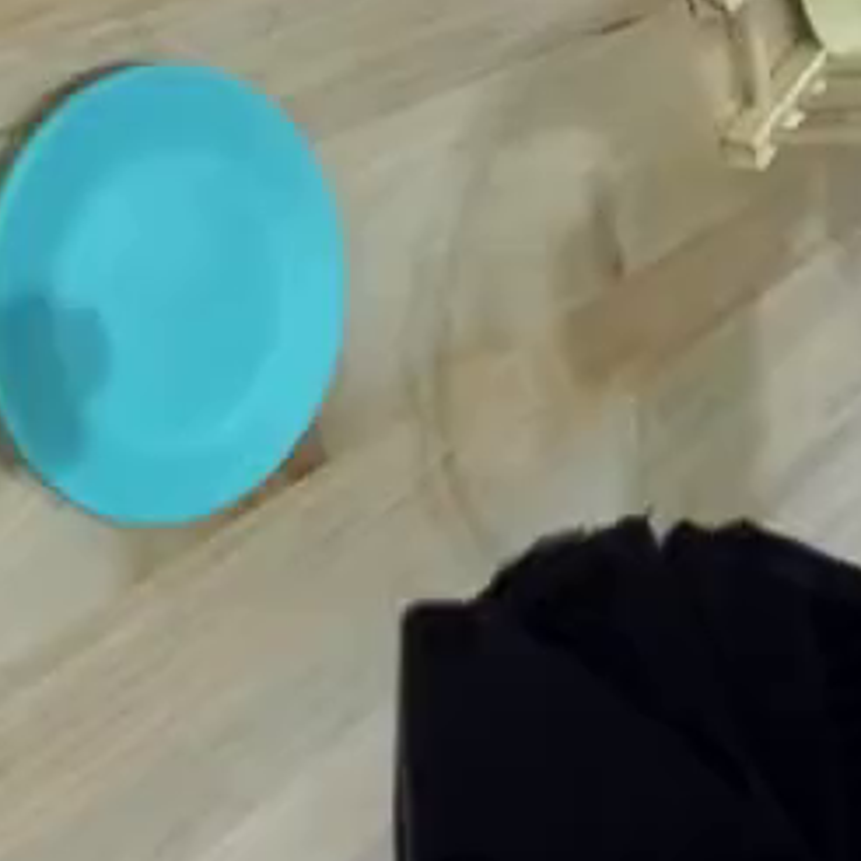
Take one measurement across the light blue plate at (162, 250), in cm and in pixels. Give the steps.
Actual size ≈ 11.3 cm
Edges: (159, 68), (159, 523)
Size in the image = 523 - 68 = 455 px
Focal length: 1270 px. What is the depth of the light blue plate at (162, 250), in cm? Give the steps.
Depth = focal length * actual size / size in the image = 1270 * 11.3 / 455 = 31.5 cm
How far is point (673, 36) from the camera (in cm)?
47.8
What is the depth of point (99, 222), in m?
0.306
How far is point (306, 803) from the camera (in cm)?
40.5
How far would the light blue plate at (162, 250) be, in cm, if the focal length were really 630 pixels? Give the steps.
Depth = focal length * actual size / size in the image = 630 * 11.3 / 455 = 15.6 cm
